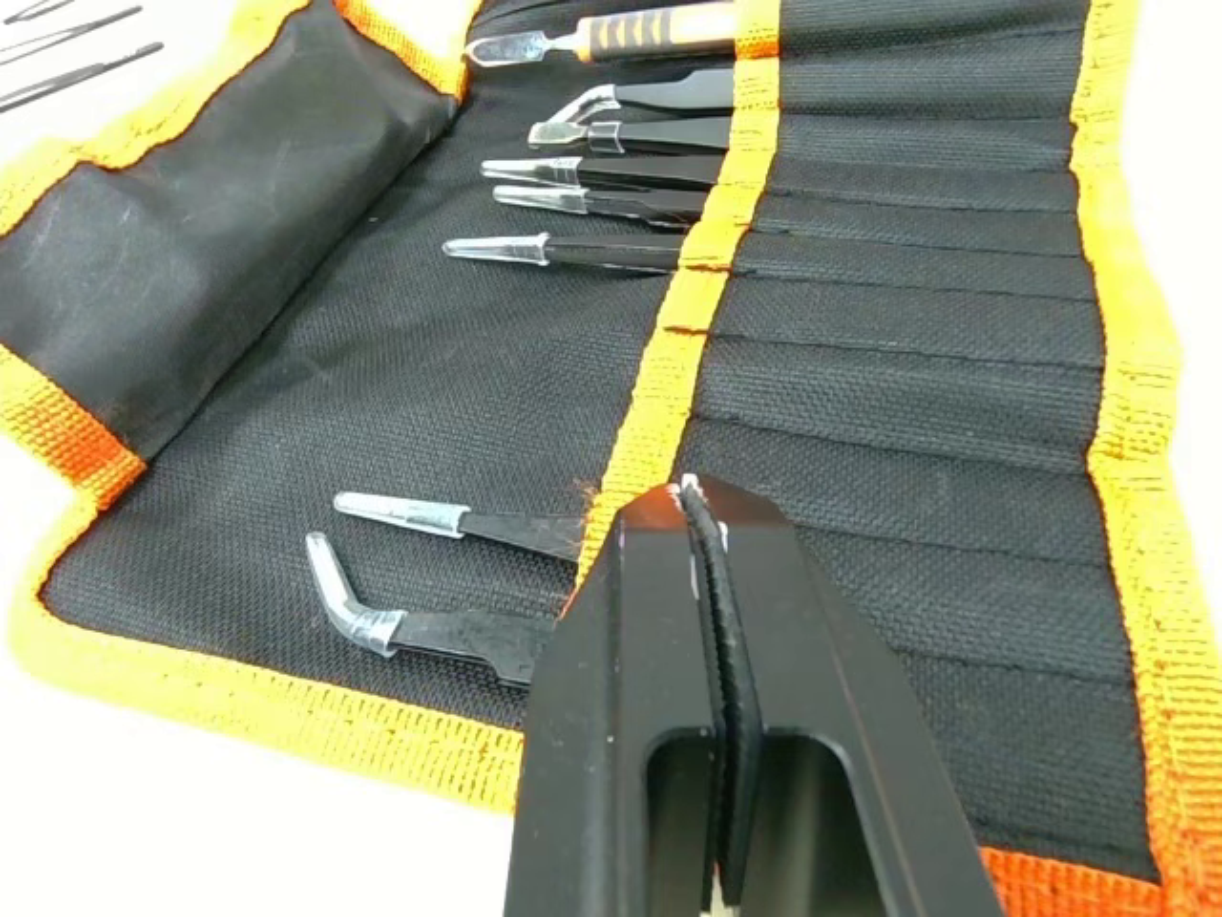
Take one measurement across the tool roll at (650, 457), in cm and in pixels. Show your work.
Real size ≈ 16.7 cm
Edges: (41, 457), (1163, 457)
Size in pixels = 1163 - 41 = 1122 px
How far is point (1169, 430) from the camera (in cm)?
10.1
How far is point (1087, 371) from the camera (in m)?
0.11
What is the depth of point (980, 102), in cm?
15.2
